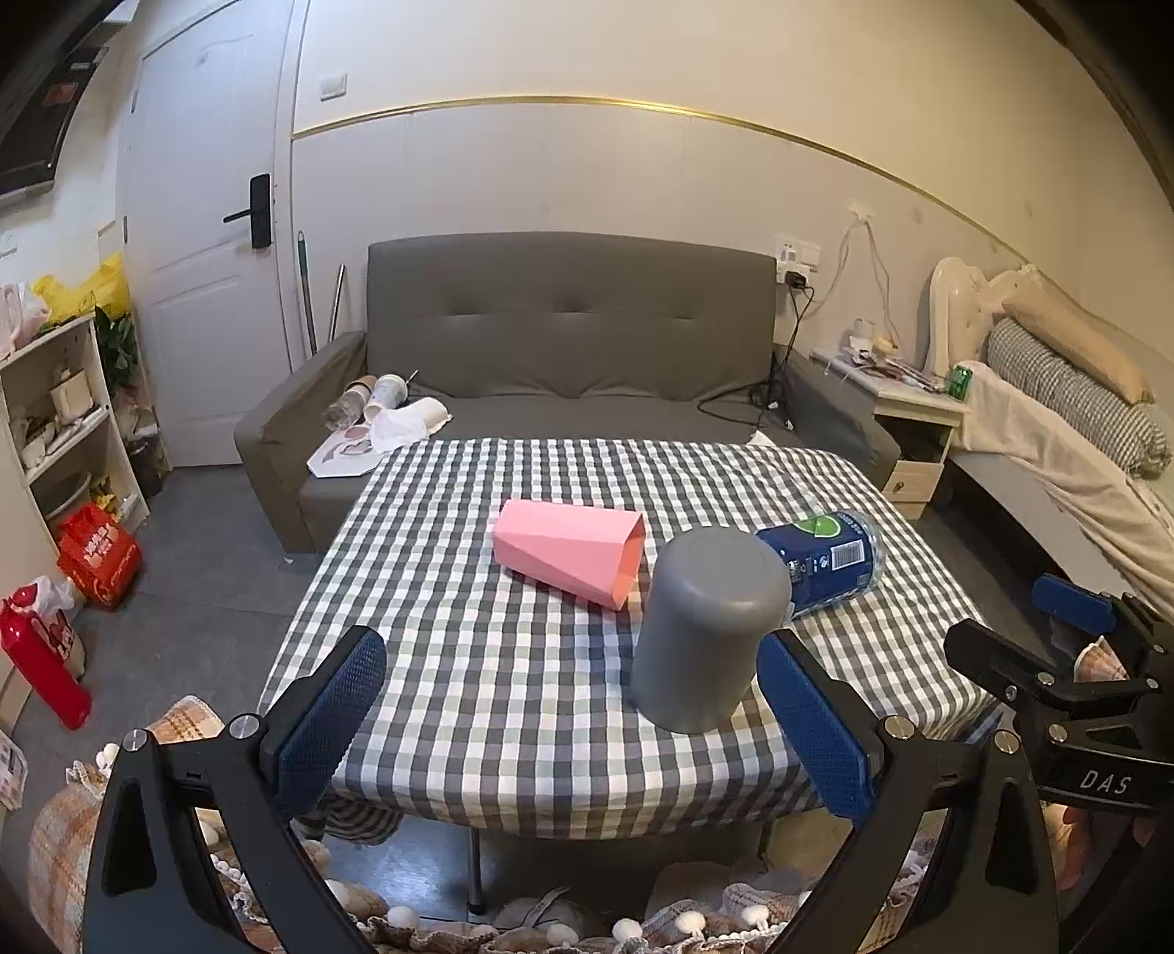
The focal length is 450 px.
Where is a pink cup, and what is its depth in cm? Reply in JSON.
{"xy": [569, 551], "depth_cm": 28.5}
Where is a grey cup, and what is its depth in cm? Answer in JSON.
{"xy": [706, 628], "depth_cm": 17.9}
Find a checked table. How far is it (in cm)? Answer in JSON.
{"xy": [514, 683], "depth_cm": 25.0}
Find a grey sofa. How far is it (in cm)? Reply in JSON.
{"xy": [566, 353], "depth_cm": 114.6}
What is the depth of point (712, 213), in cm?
106.0
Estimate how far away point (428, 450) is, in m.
0.487
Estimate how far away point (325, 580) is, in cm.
30.9
